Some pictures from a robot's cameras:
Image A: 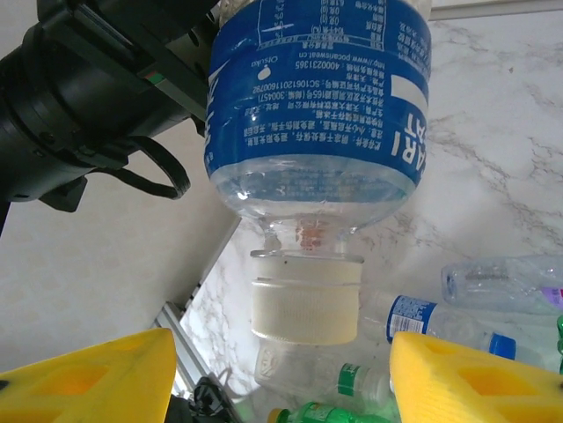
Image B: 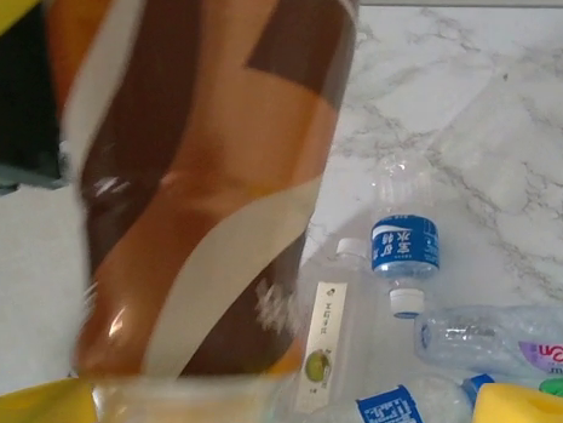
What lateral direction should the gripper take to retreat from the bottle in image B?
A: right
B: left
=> B
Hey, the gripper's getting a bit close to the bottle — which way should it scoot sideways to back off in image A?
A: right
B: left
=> B
